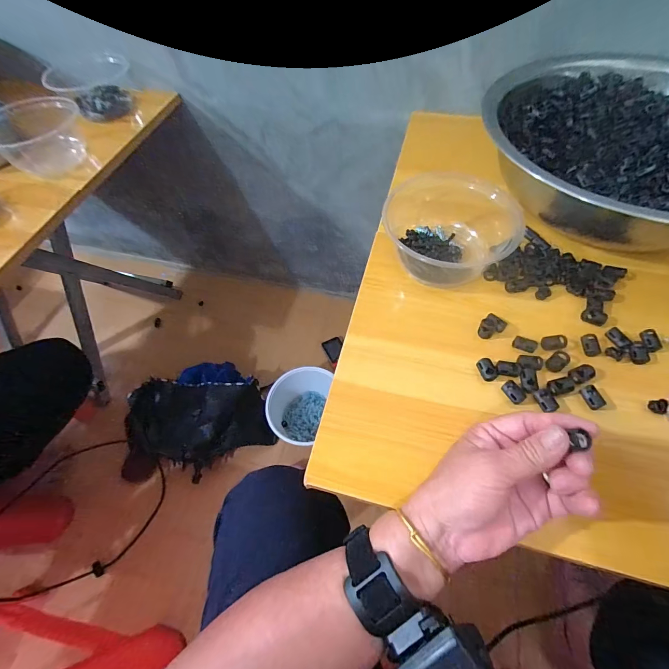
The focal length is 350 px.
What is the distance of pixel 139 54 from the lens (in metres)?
0.630

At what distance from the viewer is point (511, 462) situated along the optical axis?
0.726 ft

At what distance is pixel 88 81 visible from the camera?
66.8 cm

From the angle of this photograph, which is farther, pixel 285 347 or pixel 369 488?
pixel 285 347

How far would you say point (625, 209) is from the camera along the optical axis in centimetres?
29.9

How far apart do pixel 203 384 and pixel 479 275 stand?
616 mm

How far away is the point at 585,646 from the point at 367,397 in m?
0.587

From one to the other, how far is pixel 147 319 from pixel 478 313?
937mm

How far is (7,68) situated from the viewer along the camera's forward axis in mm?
689

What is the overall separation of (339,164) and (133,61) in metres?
0.412

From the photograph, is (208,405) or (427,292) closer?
(427,292)

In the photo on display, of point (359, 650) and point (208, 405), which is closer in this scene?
point (359, 650)

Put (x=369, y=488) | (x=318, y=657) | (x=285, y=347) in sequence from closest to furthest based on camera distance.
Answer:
(x=318, y=657) → (x=369, y=488) → (x=285, y=347)

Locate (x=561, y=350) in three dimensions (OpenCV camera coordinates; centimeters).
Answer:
(21.0, 1.5, 32.5)

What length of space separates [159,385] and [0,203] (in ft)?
1.378

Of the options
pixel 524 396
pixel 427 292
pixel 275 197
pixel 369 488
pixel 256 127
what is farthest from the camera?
pixel 275 197

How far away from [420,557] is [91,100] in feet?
2.794

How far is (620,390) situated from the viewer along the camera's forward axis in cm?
30.8

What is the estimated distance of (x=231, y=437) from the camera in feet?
2.566

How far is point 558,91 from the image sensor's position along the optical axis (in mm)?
457

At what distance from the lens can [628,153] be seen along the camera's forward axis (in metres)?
0.429

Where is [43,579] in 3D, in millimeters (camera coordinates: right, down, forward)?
(-555, 466, 670)

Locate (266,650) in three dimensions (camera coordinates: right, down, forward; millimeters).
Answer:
(-40, 188, 210)
